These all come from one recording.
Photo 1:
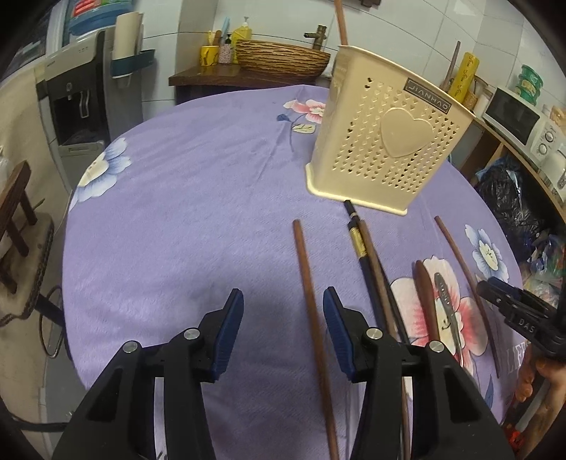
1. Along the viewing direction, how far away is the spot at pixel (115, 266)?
5.2 inches, roughly.
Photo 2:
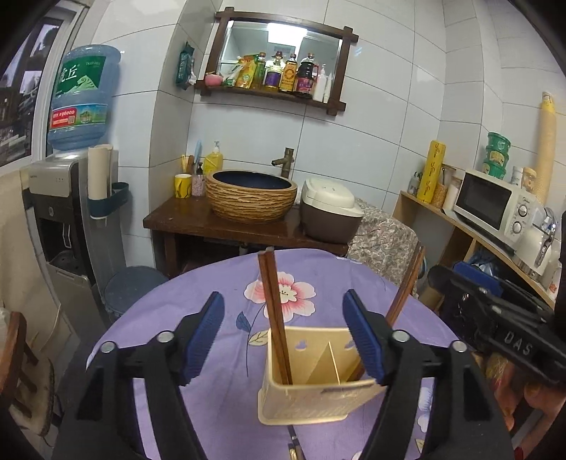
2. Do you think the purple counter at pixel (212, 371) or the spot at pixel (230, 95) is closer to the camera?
It looks like the purple counter at pixel (212, 371) is nearer.
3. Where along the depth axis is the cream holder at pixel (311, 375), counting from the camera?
Looks like 9.4 inches.
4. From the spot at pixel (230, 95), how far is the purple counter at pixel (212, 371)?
Estimated: 44.9 inches.
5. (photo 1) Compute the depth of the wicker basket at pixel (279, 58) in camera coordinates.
It's 21.7 inches away.
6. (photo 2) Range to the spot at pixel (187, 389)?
Around 9.3 inches.
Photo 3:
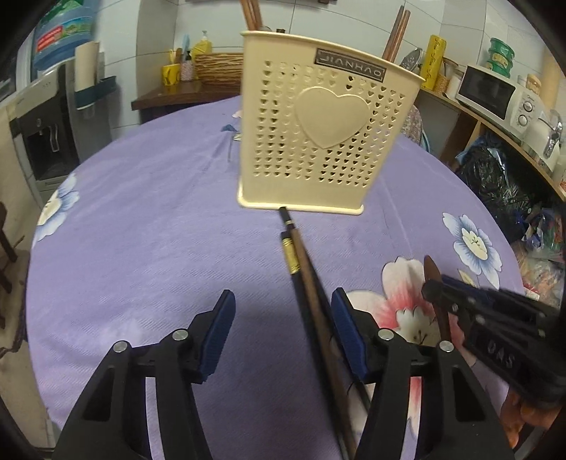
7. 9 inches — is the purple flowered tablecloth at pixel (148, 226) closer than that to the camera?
yes
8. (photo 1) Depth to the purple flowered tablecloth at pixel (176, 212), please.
About 6.9 inches.
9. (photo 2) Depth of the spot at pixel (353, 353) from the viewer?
9.2 inches, roughly.
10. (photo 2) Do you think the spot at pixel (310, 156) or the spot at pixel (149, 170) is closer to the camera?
Looks like the spot at pixel (149, 170).
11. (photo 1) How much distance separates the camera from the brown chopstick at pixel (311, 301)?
I'd estimate 5.9 inches.
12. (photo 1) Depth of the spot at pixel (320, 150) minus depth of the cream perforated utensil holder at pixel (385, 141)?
Roughly 1.4 inches farther from the camera.
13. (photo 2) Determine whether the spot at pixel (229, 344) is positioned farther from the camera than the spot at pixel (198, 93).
no
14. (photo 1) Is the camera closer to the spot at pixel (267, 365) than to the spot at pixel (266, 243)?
yes
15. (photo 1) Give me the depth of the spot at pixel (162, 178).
Around 7.8 inches.
